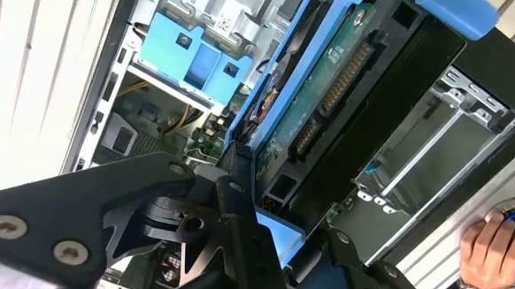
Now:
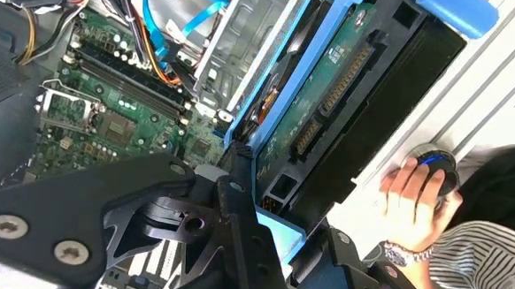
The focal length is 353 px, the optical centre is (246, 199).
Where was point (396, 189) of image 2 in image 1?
[484, 241]
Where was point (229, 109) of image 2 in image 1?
[382, 195]
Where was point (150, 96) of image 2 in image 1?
hidden
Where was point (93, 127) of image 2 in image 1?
hidden
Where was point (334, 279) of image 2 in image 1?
on the gripper
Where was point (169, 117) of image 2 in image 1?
hidden
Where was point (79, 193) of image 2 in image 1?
on the gripper
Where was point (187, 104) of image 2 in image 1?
hidden
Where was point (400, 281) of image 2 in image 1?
on the gripper
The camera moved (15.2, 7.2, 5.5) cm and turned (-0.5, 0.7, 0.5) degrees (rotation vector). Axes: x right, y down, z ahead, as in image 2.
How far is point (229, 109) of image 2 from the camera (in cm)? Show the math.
Same point in image 1: (382, 195)
Lens distortion: small
Corrected for the turn = (382, 195) rotated by (0.5, -0.7, -0.5) degrees = (377, 191)
Shift in x = 377 - 229 = 148 px
Pixels from centre = 377 - 246 = 131 px
Depth = (focal length · move right - pixels from centre · move ahead) / shift = (353 · 15.2 - 131 · 5.5) / 148 = (5365.6 - 720.5) / 148 = 4645.1 / 148 = 31.4 cm
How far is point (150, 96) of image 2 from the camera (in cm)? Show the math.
Same point in image 1: hidden, so can't triangulate
Depth by eye ≈ 43.7 cm
